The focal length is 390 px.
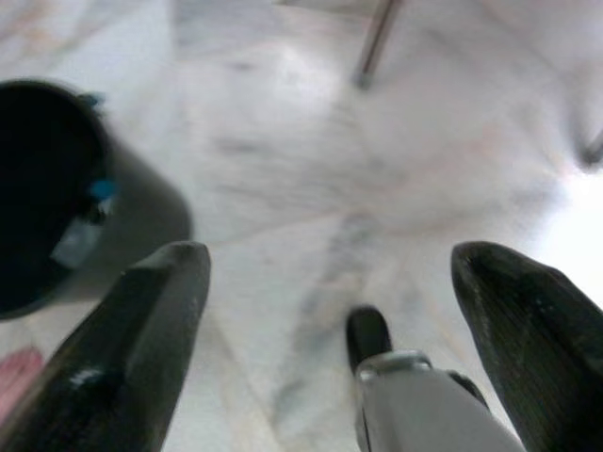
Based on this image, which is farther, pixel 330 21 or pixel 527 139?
pixel 330 21

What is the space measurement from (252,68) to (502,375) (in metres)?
0.823

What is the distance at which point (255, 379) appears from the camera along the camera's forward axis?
2.062 ft

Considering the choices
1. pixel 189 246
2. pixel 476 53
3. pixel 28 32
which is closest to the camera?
pixel 189 246

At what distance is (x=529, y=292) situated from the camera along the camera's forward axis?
0.068 m

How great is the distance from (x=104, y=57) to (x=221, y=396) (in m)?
0.749

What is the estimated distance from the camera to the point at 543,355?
6.5 cm

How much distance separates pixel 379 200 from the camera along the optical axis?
0.656 meters

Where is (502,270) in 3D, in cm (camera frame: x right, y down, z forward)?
(3.8, 0.8, 7.3)

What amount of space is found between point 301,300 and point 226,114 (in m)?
0.414

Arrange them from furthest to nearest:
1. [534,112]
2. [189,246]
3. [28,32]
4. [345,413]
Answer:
[28,32], [534,112], [345,413], [189,246]

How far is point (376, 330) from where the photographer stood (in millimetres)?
591

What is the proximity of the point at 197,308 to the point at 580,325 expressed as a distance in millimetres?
77

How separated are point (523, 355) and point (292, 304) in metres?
0.584

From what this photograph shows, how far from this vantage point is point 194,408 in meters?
0.635

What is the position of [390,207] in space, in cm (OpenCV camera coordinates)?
(15.0, -3.4, 65.0)

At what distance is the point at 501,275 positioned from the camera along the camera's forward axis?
0.072m

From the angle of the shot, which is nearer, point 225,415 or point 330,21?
point 225,415

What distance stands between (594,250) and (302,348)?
0.489 m

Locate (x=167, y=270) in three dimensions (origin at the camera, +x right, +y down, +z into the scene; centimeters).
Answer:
(-2.6, 0.8, 7.4)

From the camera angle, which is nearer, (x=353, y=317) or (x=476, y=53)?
(x=353, y=317)

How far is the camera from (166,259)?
0.079m

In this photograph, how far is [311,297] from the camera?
64.0cm
